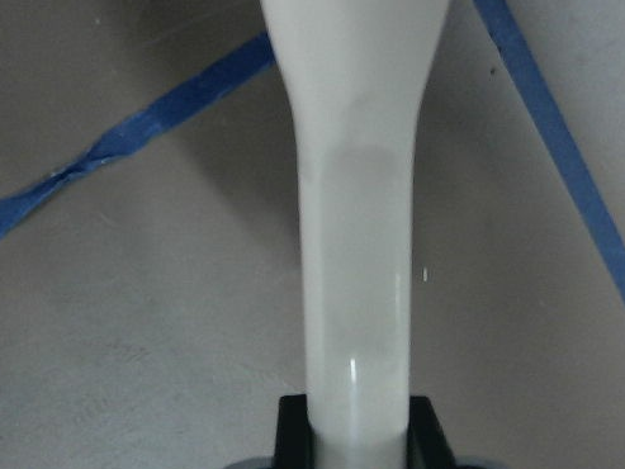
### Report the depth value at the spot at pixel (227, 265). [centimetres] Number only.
19.4

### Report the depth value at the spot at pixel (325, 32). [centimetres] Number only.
10.6

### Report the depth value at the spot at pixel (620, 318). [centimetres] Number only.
22.5

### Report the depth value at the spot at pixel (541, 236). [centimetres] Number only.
21.3

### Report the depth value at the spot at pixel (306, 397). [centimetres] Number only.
15.6

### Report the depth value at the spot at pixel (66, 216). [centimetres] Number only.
18.1

